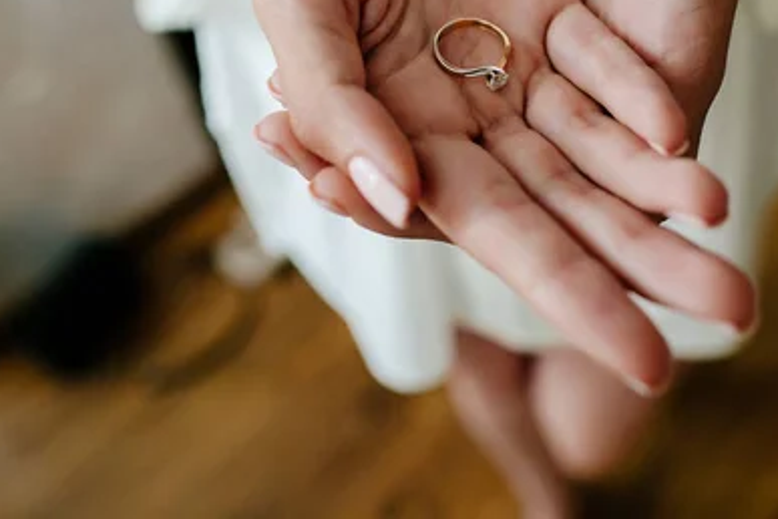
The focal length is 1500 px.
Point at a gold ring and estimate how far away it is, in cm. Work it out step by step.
Location: (475, 71)
Opposite edges: (441, 29), (507, 75)
Size in the image = √((507 − 441)² + (75 − 29)²) = 80 px
Actual size ≈ 2.2 cm
Distance from the camera = focal length × actual size / size in the image = 1500 × 2.2 / 80 = 41.3 cm
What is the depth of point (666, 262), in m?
0.357
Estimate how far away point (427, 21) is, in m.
0.425
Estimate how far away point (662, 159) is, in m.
0.372
